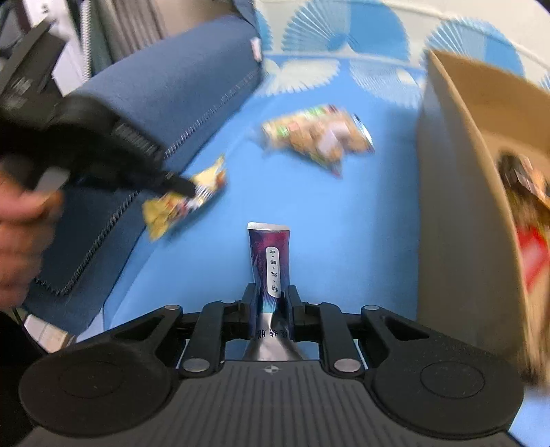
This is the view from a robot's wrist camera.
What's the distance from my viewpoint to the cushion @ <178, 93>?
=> 11.5 inches
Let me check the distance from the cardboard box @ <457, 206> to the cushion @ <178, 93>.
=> 13.3 inches
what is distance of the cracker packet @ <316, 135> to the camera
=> 10.8 inches
